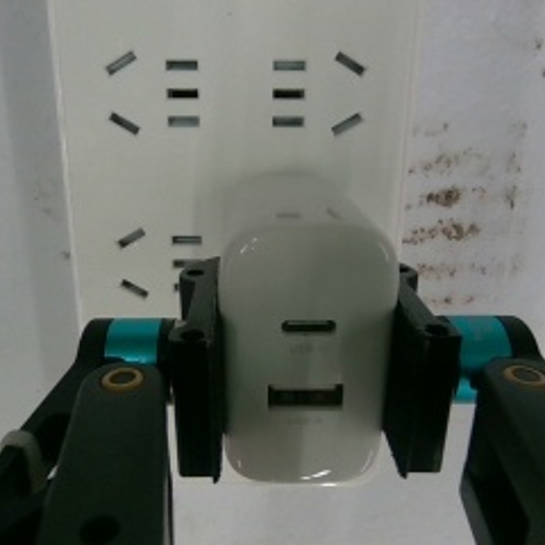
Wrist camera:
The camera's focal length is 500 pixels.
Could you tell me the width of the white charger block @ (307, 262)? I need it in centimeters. 3.0
